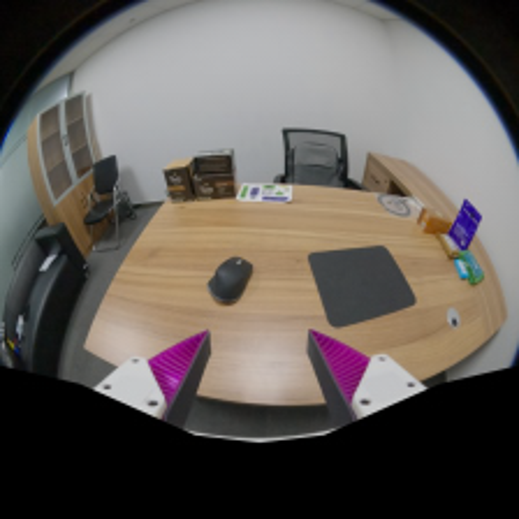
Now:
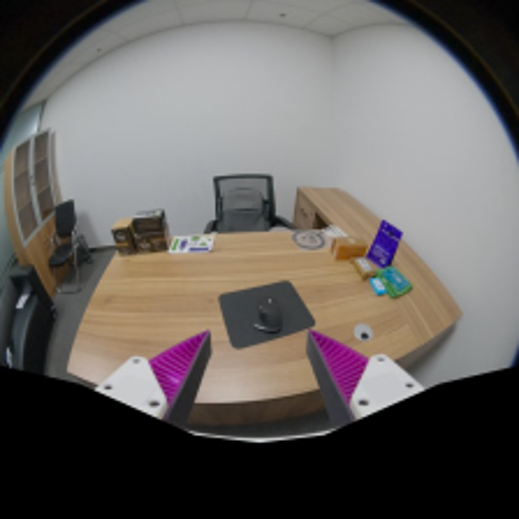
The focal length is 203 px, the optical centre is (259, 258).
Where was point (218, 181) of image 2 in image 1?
[288, 134]
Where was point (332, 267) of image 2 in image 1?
[421, 239]
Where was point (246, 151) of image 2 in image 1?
[313, 110]
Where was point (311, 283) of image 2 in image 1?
[407, 254]
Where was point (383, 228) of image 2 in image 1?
[465, 207]
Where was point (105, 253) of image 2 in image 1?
[150, 209]
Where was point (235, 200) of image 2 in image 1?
[307, 154]
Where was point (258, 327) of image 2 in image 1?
[357, 301]
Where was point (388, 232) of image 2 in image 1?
[469, 213]
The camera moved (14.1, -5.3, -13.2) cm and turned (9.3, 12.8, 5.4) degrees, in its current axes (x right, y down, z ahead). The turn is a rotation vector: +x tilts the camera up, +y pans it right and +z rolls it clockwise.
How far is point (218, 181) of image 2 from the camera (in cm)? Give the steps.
In image 1: (288, 134)
Lens distortion: too large to triangulate
Depth by eye ≈ 132.3 cm
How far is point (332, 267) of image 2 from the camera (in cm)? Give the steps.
In image 1: (421, 239)
Lens distortion: too large to triangulate
Depth by eye ≈ 79.7 cm
